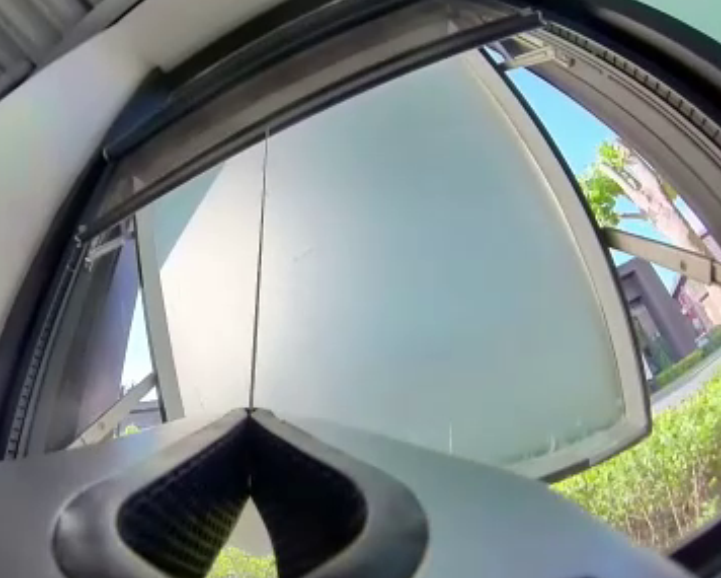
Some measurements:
How far is the bar @ (296,67) from where the picture was taken? It may not be in the frame, in which case answer unknown.
About 19.0 inches.
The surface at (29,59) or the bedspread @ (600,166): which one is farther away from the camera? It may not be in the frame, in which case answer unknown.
unknown
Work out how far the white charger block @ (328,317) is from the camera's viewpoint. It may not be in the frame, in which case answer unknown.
unknown
